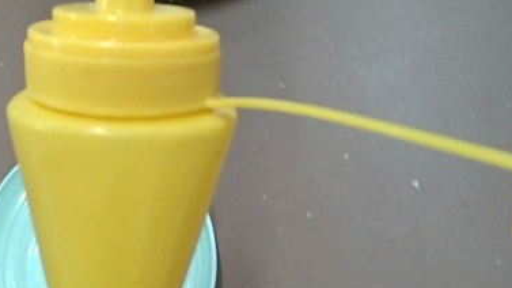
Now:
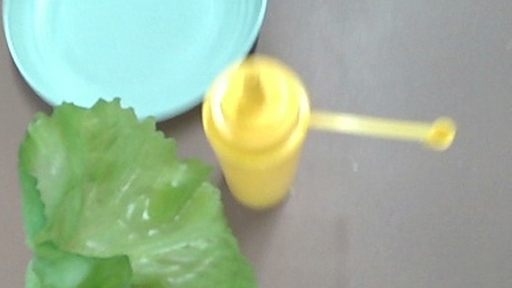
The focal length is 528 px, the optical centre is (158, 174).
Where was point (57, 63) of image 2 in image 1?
out of view
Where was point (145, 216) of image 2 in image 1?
out of view
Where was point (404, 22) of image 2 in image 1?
[373, 247]
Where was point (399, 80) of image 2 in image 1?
out of view
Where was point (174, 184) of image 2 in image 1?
out of view
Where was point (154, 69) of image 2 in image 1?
out of view
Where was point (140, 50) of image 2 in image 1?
out of view
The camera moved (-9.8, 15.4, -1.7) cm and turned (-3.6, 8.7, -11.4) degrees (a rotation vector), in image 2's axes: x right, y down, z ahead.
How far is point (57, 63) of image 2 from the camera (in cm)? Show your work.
Match in image 1: out of view, so can't triangulate
Depth ≈ 40.2 cm
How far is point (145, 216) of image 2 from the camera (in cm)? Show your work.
Match in image 1: out of view, so can't triangulate
Depth ≈ 17.4 cm
